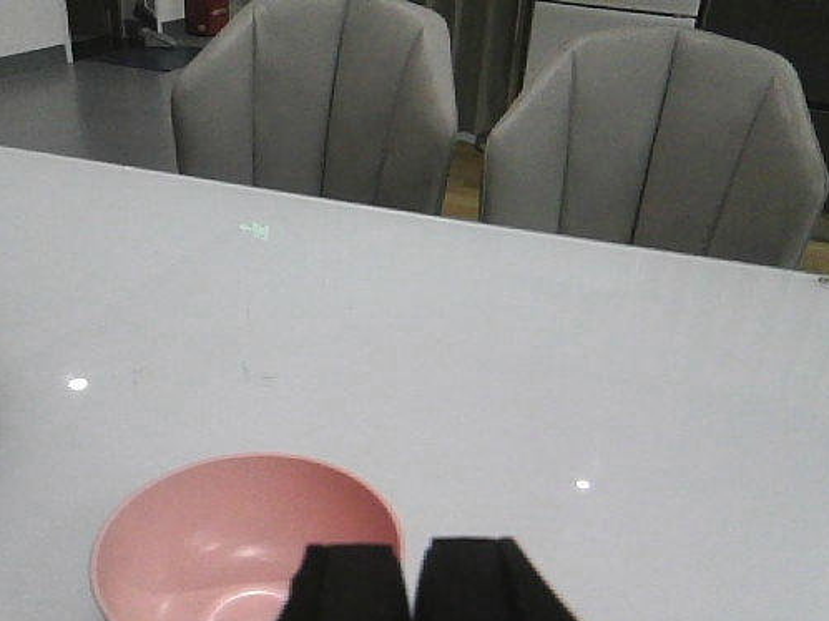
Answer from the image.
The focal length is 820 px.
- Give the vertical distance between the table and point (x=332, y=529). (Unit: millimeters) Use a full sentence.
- Measured up from the table, point (x=332, y=529) is at 29 mm.
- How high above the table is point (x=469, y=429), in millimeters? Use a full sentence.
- Relative to the table, the height of point (x=469, y=429) is 0 mm.
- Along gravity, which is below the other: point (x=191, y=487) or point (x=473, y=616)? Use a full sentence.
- Of point (x=191, y=487) and point (x=473, y=616), point (x=191, y=487) is lower.
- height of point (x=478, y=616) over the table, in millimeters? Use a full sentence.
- Point (x=478, y=616) is 244 mm above the table.
